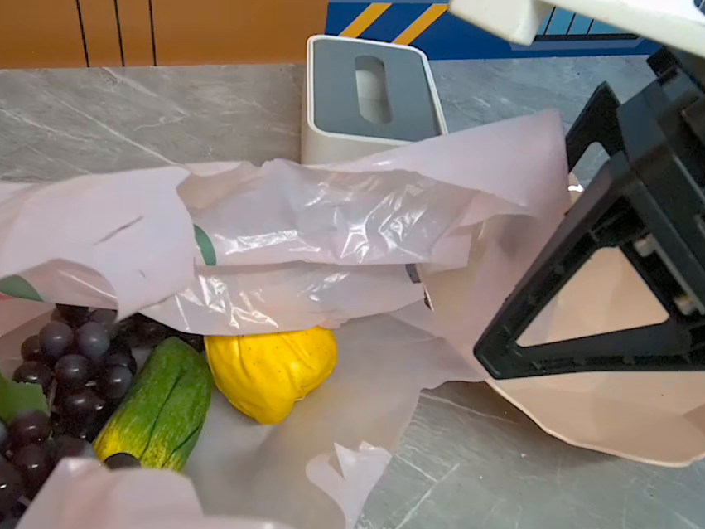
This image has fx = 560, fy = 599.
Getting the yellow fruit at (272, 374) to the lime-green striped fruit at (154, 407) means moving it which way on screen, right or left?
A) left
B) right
A
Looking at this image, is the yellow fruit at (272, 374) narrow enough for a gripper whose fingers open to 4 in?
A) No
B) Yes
B
